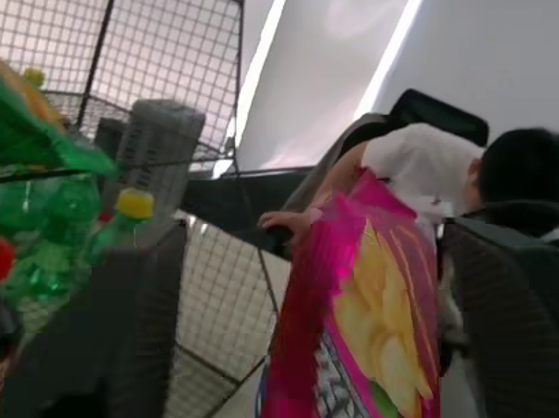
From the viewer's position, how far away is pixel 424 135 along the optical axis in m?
1.291

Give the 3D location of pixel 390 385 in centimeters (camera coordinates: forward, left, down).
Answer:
(10.8, -2.2, 3.5)

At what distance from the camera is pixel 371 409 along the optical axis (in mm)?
102

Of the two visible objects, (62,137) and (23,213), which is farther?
(23,213)

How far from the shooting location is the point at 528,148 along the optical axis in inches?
39.90

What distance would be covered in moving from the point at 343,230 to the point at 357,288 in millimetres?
19

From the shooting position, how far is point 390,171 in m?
1.294

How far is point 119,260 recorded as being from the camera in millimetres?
80

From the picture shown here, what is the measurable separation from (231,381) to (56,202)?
0.773 feet

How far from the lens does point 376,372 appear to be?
10.9 centimetres

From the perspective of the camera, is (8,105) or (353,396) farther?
(8,105)

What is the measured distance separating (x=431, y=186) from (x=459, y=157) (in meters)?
0.094

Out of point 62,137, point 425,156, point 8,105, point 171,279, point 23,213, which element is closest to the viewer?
point 171,279

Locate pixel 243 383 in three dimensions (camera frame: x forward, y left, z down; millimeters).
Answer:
(528, 35, 169)

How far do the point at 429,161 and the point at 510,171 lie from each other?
25.7 cm

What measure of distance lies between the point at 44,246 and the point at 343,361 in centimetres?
45.0

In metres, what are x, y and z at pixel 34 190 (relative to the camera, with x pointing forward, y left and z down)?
(0.460, 0.212, -0.016)

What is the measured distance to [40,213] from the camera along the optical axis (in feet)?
1.520

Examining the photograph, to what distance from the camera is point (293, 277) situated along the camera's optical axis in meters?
0.133

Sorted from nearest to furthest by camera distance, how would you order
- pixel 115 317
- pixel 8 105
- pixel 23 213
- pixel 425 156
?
pixel 115 317, pixel 8 105, pixel 23 213, pixel 425 156

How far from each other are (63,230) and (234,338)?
0.720 feet

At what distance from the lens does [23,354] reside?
6.8cm

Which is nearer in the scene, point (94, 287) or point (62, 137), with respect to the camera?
point (94, 287)
